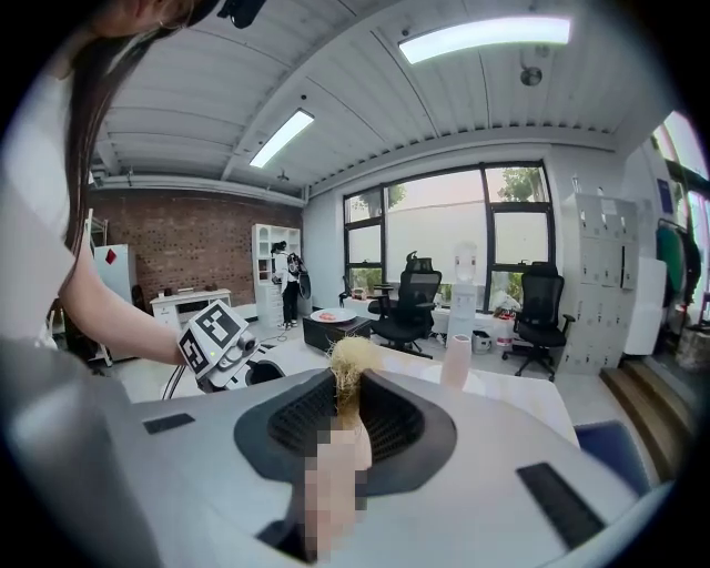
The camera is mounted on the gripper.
Q: camera to the spot at (x=447, y=149) distance pls
A: It's roughly 1.68 m from the lens.
Q: Tell me the distance from the camera to the spot at (x=233, y=385).
A: Roughly 0.18 m from the viewpoint.
Q: Which object, the spot at (x=275, y=227) or the spot at (x=450, y=229), has more distance to the camera?
A: My answer is the spot at (x=275, y=227).
Q: Distance of the spot at (x=251, y=219) from the lens?
A: Roughly 2.82 m from the viewpoint.
